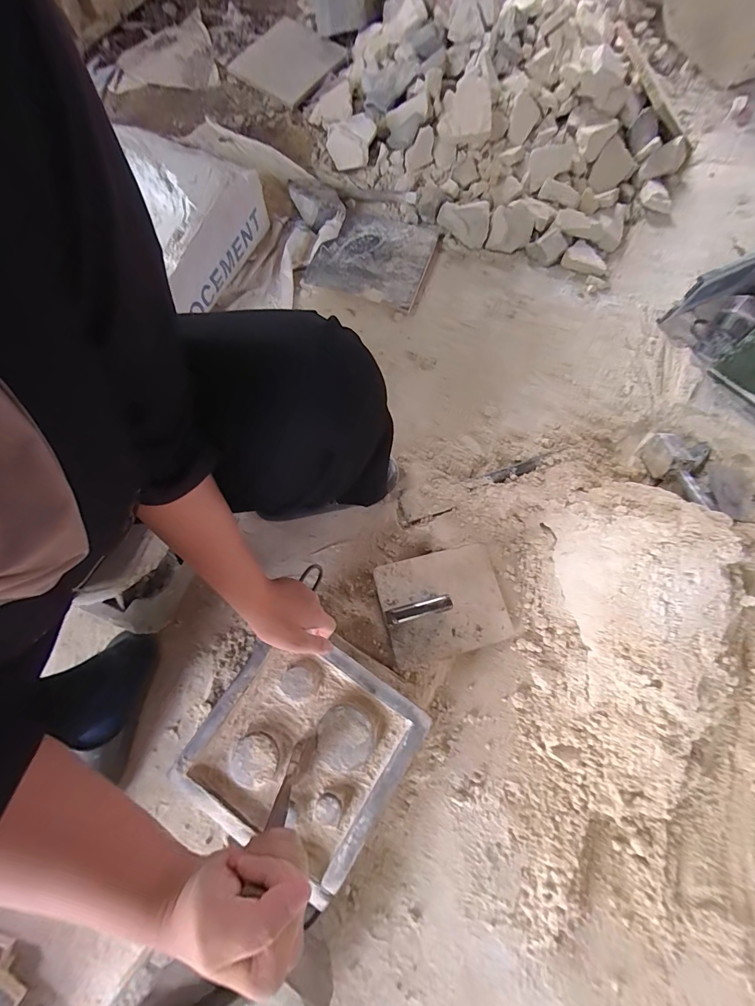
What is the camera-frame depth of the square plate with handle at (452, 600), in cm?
61.1
